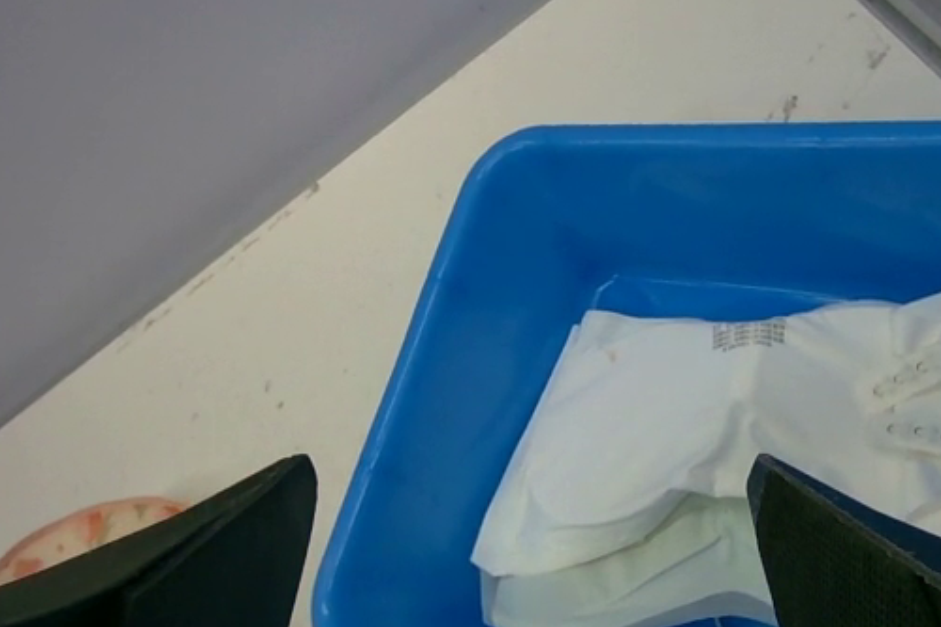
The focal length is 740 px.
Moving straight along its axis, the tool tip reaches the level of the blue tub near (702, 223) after 240 millimetres.
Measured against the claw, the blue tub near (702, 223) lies right.
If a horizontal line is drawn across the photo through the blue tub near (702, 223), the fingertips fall below it.
